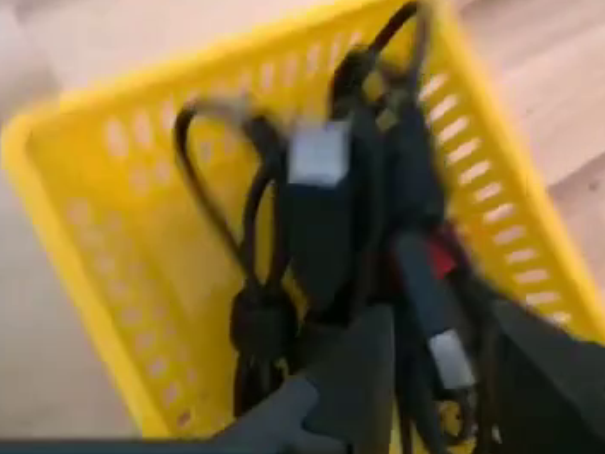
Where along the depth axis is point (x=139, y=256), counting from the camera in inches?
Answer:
Approx. 7.0 inches.
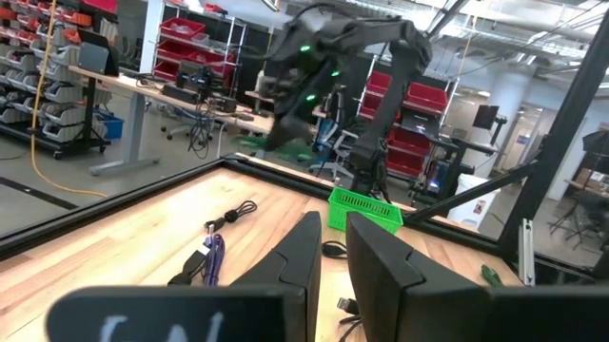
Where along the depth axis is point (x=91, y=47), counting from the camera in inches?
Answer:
Approx. 87.1 inches.
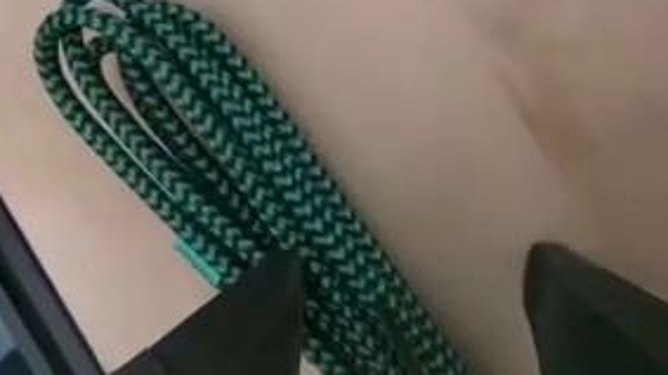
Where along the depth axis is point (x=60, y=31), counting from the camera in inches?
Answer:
Approx. 4.6 inches.
